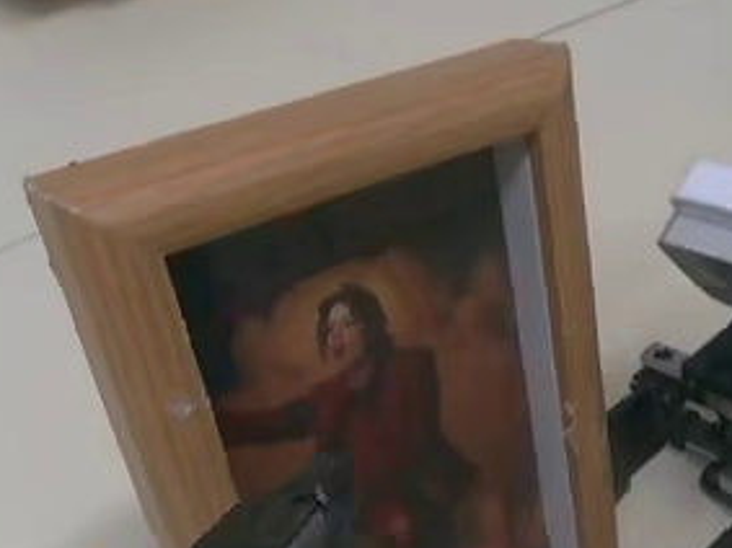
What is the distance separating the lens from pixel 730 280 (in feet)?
0.89

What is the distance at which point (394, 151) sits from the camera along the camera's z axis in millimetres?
202

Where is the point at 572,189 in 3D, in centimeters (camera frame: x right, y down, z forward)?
(4.6, -1.8, 22.6)

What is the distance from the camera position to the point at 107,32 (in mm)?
521

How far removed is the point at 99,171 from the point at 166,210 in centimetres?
1.7

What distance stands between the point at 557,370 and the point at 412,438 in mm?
39

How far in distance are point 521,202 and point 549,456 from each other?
0.220ft

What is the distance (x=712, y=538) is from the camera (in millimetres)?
300

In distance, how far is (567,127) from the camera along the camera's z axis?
22.2 cm

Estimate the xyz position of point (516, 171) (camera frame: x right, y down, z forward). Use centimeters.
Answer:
(3.2, -2.2, 22.1)

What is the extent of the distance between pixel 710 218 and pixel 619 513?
99mm

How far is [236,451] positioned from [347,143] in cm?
6.4

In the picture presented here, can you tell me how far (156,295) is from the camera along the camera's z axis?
0.607 feet

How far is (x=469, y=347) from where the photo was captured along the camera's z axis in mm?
231

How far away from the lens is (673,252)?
10.82 inches

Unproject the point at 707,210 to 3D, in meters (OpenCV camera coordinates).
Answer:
(0.091, -0.017, 0.267)

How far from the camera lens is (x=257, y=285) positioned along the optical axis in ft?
0.65
